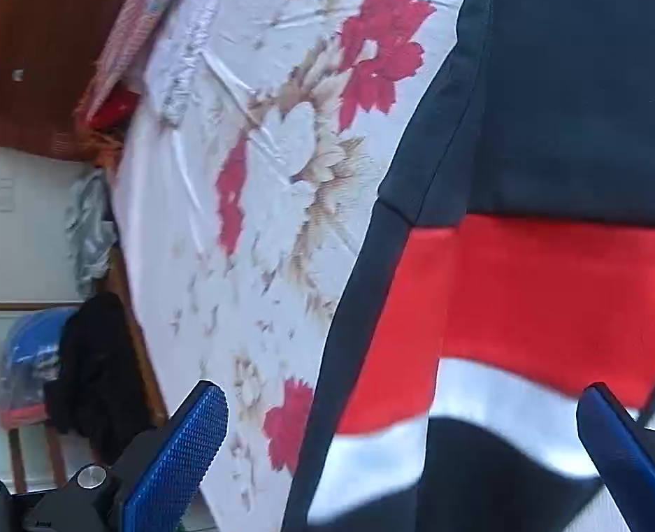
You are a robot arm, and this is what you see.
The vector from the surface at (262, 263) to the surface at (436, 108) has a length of 22cm.
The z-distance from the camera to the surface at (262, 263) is 37cm.
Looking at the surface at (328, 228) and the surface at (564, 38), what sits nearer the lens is the surface at (564, 38).
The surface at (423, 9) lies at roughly 23cm from the camera.
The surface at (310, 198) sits 32cm from the camera.
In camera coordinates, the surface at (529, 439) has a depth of 16cm.
